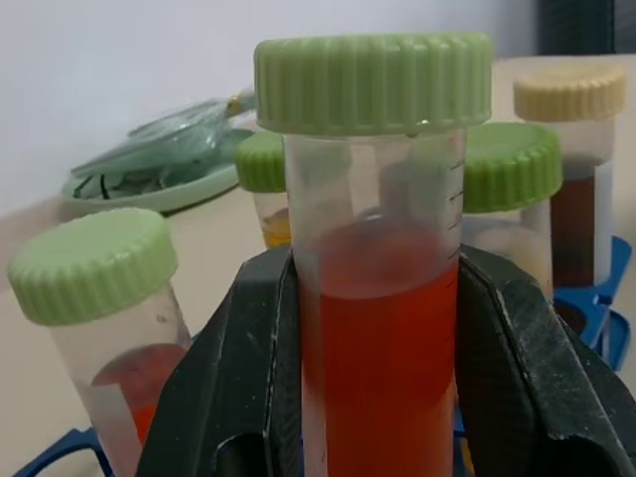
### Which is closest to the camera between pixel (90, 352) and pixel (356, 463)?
Pixel (356, 463) is nearer the lens.

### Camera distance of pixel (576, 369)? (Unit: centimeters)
Looks like 6.4cm.

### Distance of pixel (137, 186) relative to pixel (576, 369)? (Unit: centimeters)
Around 48.7cm.

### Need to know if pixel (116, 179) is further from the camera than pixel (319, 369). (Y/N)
Y.

